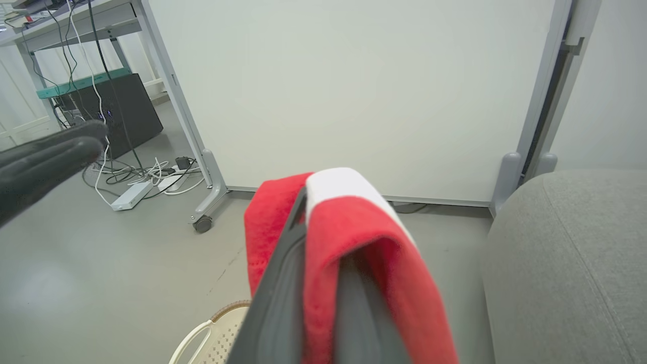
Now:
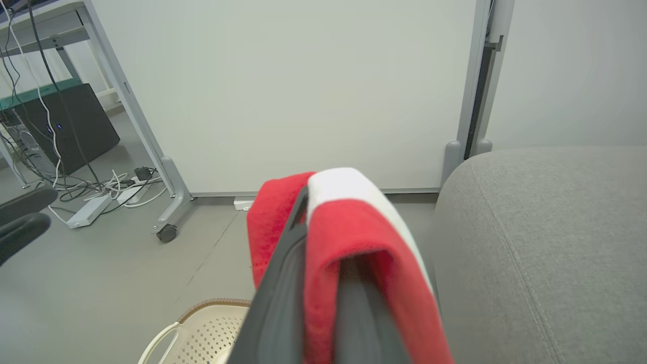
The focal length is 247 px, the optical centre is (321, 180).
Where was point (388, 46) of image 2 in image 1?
[449, 44]
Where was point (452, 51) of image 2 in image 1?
[522, 53]
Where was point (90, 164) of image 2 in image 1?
[135, 150]
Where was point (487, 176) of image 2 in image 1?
[565, 200]
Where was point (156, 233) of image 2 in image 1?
[193, 224]
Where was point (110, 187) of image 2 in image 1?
[152, 173]
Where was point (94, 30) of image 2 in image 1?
[146, 22]
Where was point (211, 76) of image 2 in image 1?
[256, 71]
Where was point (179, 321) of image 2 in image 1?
[212, 320]
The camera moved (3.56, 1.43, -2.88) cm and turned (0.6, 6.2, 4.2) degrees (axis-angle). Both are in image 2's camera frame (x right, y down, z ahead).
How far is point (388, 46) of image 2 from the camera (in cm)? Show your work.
Match in image 1: (449, 44)
Lens distortion: small
Without the rotation = (449, 44) rotated by (-0.6, -6.2, -4.2) degrees = (407, 46)
Disparity in x = 407 − 388 = 19 px
Pixels from centre = 407 − 321 = 86 px
Depth = (focal length × move right − pixels from centre × move ahead) ÷ disparity = (247 × 3.56 − 86 × (-2.88)) ÷ 19 = (879.32 − (-247.68)) ÷ 19 = 1127 ÷ 19 = 59.3 cm
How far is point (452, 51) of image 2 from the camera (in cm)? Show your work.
Match in image 1: (522, 53)
Lens distortion: too large to triangulate
Depth by eye ≈ 57.2 cm
